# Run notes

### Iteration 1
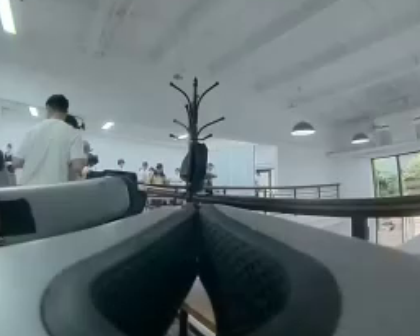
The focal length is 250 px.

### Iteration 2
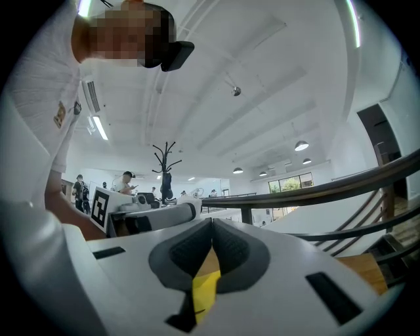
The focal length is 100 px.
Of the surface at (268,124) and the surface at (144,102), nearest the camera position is the surface at (144,102).
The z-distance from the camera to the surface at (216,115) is 367 centimetres.
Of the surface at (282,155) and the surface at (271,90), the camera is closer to the surface at (271,90).
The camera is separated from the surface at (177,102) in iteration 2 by 286 centimetres.
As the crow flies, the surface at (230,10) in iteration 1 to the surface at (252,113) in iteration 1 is 337 centimetres.
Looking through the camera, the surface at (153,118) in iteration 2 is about 302 centimetres away.
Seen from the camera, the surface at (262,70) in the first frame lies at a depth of 585 centimetres.
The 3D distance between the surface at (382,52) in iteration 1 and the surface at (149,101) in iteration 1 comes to 566 centimetres.
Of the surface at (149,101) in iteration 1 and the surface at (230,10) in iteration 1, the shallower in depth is the surface at (230,10) in iteration 1.
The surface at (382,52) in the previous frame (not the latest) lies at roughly 457 centimetres from the camera.
